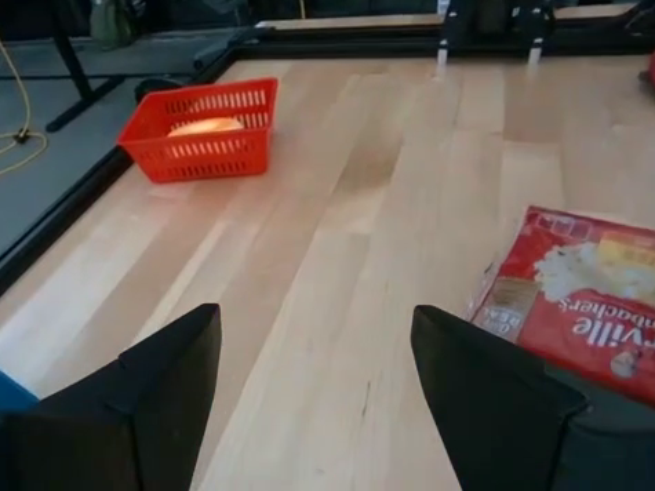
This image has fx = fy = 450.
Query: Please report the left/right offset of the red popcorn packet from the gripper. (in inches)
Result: 7.2 right
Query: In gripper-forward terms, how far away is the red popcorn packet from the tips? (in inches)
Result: 5.9
